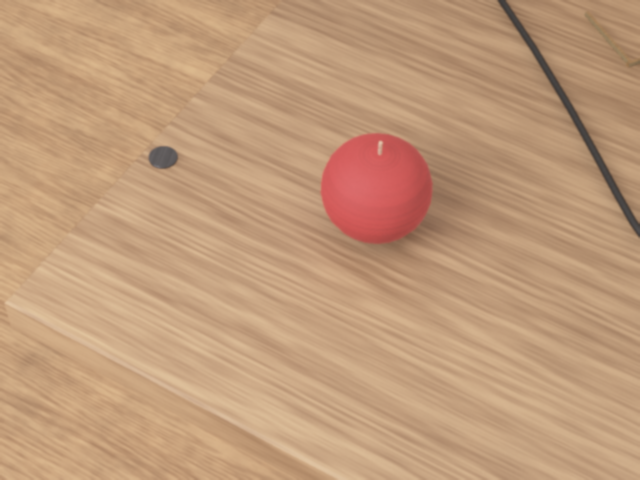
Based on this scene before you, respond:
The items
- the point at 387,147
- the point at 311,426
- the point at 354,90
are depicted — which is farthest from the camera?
the point at 354,90

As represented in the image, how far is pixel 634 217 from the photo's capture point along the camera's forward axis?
88.5 cm

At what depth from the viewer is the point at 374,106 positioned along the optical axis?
95.3 centimetres

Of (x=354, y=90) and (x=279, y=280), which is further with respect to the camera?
(x=354, y=90)

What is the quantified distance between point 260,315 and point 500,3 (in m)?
0.354

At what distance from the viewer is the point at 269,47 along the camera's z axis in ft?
3.248

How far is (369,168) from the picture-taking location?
2.706 ft

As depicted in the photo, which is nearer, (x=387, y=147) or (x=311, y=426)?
(x=311, y=426)

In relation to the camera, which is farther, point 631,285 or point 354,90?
point 354,90

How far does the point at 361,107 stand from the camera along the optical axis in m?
0.952

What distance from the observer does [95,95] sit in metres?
1.862

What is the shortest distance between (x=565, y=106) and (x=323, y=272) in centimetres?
23.7

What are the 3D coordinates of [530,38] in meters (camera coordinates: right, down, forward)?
(0.163, -0.156, 0.996)

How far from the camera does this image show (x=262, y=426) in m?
0.781

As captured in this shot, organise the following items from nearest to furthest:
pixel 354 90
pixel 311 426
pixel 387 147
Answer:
pixel 311 426 → pixel 387 147 → pixel 354 90

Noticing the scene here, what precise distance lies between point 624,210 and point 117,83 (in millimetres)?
1129

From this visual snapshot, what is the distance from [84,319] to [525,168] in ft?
1.075

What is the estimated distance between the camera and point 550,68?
97.6cm

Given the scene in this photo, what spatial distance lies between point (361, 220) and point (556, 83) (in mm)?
228

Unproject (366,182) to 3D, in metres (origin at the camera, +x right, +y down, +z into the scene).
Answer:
(0.030, -0.037, 0.823)

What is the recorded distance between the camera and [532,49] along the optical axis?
99.0 centimetres

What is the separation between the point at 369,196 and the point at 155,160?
0.575 feet

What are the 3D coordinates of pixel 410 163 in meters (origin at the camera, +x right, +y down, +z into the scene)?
(0.058, -0.049, 0.833)
